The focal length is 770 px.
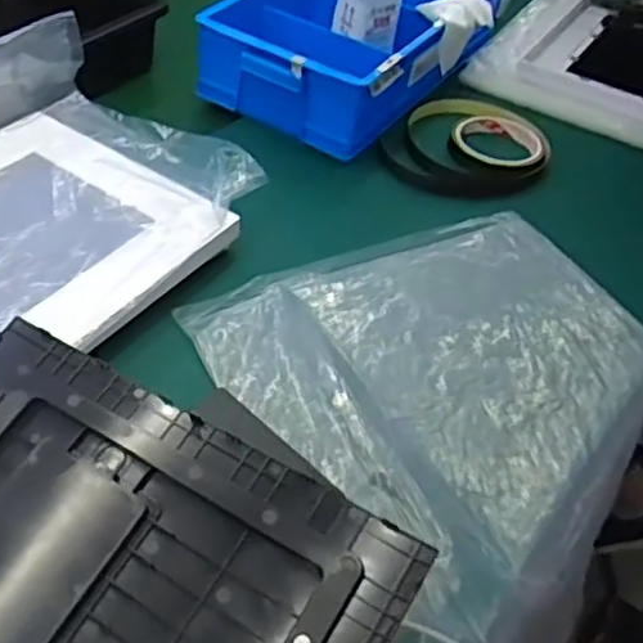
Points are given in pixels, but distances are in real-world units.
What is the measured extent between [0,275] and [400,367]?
310mm

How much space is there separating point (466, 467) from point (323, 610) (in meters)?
0.190

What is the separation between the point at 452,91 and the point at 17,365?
591mm

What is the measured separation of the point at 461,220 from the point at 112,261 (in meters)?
0.341

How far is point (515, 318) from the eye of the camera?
64.8 centimetres

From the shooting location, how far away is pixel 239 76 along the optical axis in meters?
0.765

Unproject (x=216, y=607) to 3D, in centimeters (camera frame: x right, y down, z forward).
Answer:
(-5.3, 14.5, 38.3)

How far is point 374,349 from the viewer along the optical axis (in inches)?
23.97

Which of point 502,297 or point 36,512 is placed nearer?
point 36,512

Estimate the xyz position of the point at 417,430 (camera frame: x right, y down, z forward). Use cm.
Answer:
(6.5, 7.7, 55.8)

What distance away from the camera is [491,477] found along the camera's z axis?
0.540 meters

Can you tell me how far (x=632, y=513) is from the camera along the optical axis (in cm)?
121.1

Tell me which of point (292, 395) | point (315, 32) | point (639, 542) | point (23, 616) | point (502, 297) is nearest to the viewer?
point (23, 616)

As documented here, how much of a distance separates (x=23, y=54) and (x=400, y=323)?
0.397 meters

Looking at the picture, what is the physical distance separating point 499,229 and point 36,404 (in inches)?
17.54

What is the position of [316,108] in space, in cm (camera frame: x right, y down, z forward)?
(-0.7, -19.9, 74.6)

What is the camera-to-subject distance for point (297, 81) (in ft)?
2.400

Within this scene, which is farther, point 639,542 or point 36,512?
point 639,542

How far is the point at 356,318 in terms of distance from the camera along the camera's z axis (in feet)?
2.063

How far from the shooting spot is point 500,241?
719mm

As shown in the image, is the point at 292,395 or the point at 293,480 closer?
the point at 293,480

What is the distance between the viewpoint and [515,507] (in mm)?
523

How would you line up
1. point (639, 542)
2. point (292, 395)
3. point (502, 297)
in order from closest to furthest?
point (292, 395)
point (502, 297)
point (639, 542)
